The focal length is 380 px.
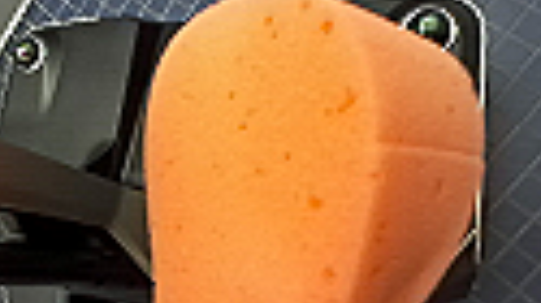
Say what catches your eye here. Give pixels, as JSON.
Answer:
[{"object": "orange sponge", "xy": [309, 170]}]

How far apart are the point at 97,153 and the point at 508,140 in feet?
2.051

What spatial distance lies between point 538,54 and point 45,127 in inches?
30.20

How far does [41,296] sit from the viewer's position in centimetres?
46.1

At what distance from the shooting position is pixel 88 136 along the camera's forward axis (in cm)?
50.3

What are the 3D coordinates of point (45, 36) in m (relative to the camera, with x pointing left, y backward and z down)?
(0.338, -0.565, -0.172)

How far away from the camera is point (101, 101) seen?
0.513 m

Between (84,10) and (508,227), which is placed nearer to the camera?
(508,227)

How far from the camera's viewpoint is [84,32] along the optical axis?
554mm

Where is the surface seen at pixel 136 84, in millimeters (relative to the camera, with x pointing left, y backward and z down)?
(186, -523, -93)

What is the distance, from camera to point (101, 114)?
0.507m

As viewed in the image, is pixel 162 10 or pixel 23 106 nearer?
pixel 23 106

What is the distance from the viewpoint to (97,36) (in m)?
0.545

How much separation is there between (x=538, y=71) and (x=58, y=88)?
74.2 cm

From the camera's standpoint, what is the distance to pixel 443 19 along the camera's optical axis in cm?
39.0

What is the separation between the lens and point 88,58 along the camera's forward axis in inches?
21.26

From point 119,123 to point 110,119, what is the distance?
15mm

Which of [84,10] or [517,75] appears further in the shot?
[84,10]
